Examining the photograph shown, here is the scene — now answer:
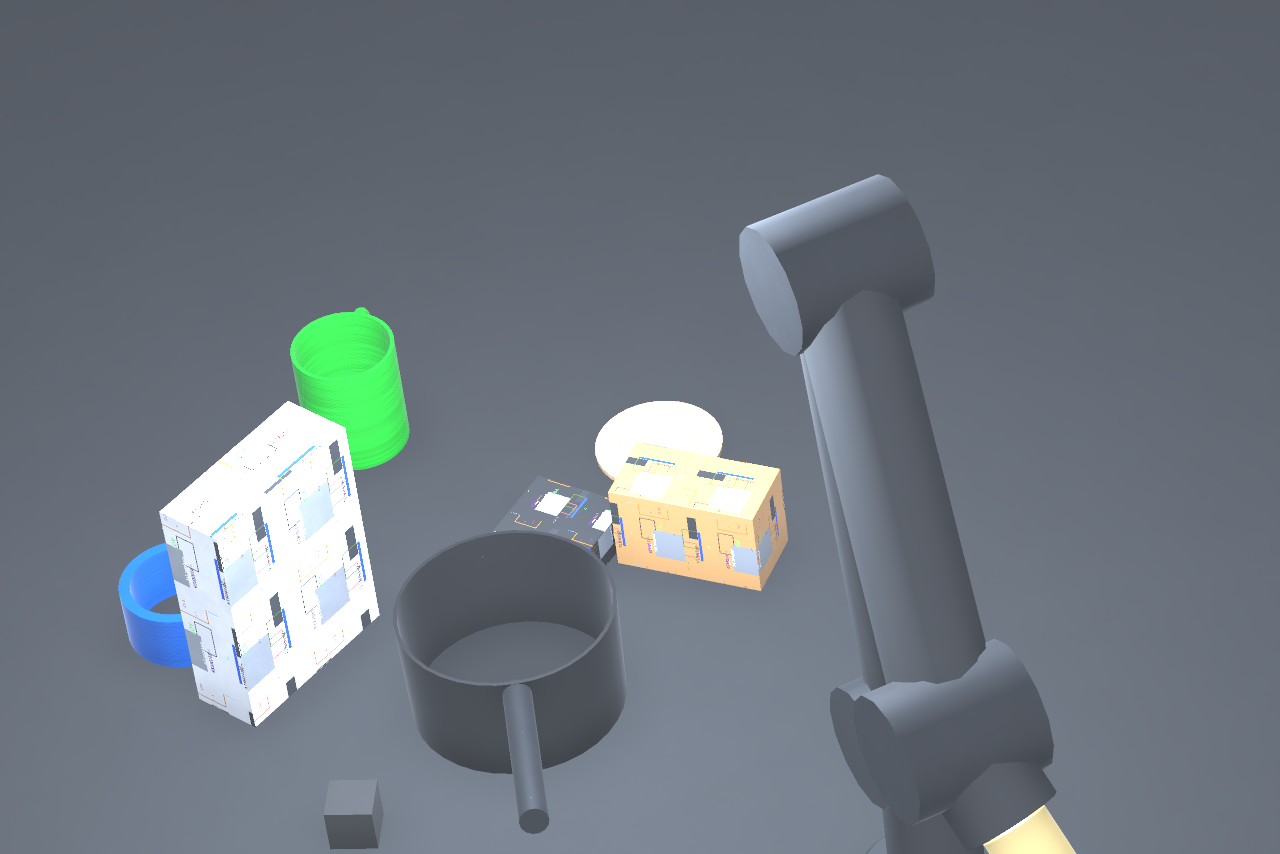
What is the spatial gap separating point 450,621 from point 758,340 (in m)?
0.413

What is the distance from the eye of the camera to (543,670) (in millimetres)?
4310

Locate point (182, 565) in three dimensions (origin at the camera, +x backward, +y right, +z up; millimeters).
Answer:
(-4227, -343, -104)

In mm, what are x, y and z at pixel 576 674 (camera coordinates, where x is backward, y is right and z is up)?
(-4190, -47, -184)

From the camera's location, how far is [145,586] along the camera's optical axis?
4398 mm

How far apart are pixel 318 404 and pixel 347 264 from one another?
263 millimetres

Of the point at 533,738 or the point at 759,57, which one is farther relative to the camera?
the point at 759,57

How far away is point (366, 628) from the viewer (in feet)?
14.343

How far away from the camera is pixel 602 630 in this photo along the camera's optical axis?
169.78 inches

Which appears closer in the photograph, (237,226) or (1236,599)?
(1236,599)

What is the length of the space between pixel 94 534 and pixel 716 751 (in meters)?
0.577

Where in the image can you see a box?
[698, 516]

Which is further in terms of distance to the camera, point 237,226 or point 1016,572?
point 237,226

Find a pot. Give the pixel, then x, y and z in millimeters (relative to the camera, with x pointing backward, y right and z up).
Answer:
[512, 656], at (-4325, -98, -176)

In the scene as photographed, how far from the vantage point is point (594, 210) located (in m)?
4.729

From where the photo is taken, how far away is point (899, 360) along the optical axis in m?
3.722

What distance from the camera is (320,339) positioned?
4518 mm

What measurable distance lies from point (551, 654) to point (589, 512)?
0.133 m

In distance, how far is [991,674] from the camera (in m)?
3.673
